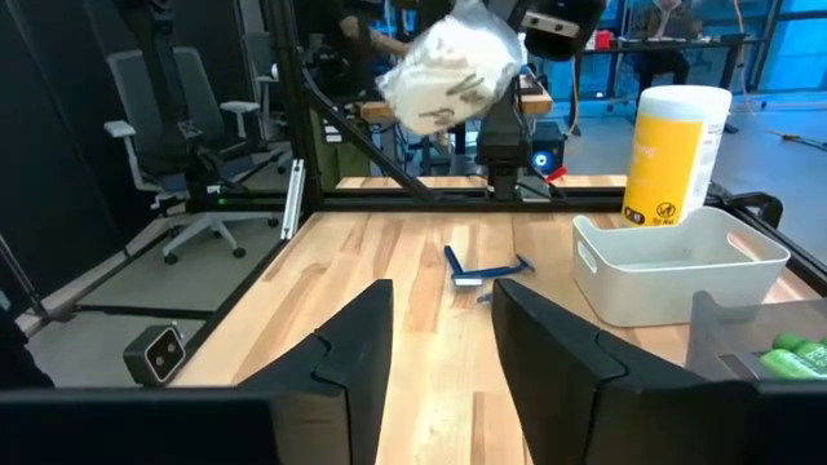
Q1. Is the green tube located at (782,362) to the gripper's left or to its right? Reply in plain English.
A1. The green tube located at (782,362) lies to the gripper's right.

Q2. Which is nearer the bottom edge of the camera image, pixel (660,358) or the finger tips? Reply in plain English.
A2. Pixel (660,358) is nearer the bottom of the camera image than the finger tips.

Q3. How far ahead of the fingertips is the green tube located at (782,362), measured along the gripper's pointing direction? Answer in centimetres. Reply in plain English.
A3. Measured along the approach axis, the fingertips are short of the green tube located at (782,362) by 21.3 cm.

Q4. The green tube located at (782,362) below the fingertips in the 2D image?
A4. Yes.

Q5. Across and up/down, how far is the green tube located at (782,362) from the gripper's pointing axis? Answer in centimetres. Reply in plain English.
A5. The in-plane displacement from the gripper axis to the green tube located at (782,362) amounts to 32.1 cm right and 18.6 cm down.

